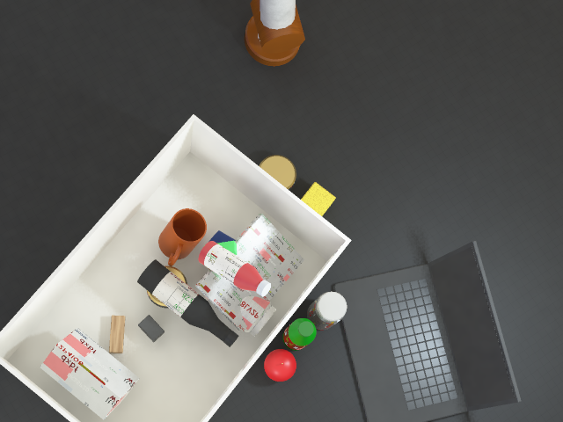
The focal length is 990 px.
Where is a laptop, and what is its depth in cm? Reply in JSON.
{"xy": [427, 340], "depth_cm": 213.3}
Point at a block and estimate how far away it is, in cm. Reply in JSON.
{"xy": [151, 328], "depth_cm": 204.3}
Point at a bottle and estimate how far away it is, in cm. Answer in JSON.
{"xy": [184, 301], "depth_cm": 199.9}
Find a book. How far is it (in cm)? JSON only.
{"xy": [260, 254], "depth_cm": 204.9}
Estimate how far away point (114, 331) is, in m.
2.05
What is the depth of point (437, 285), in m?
2.15
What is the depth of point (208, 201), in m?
2.15
